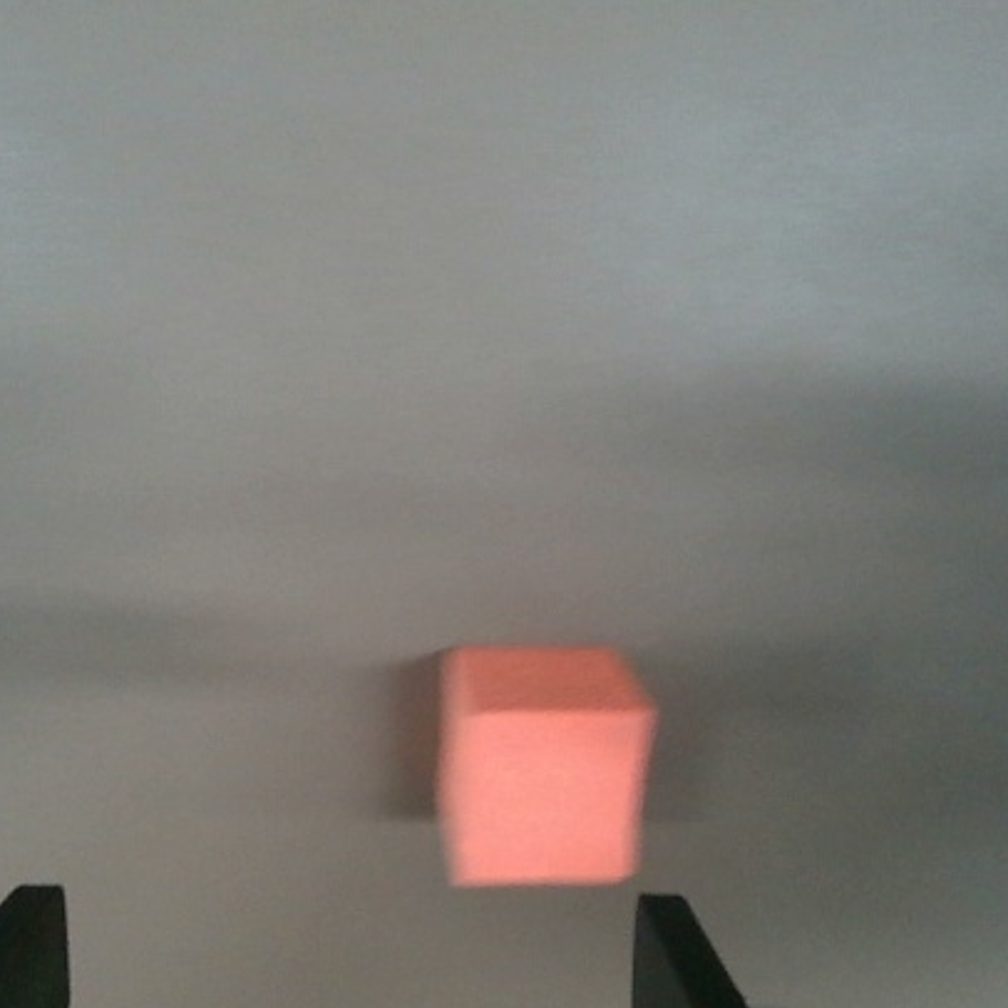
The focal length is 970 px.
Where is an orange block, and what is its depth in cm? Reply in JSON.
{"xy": [544, 763], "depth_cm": 31.2}
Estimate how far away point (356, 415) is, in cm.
33.1
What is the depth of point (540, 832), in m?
0.319
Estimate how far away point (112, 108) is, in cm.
30.1
